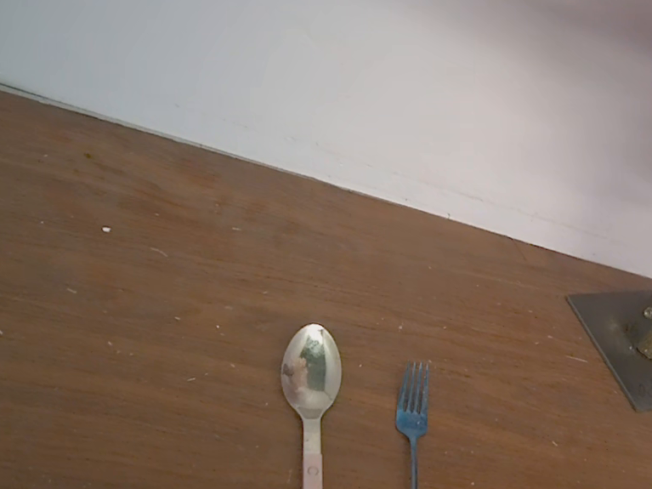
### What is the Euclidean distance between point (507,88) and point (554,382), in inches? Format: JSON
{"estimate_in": 11.3}

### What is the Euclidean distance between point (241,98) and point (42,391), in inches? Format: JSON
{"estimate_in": 12.6}

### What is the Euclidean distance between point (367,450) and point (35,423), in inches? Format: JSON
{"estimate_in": 7.9}

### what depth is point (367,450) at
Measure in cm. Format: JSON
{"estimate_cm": 41.7}

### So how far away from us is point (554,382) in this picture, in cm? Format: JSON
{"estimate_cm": 49.9}

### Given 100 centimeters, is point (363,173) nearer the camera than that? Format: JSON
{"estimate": true}

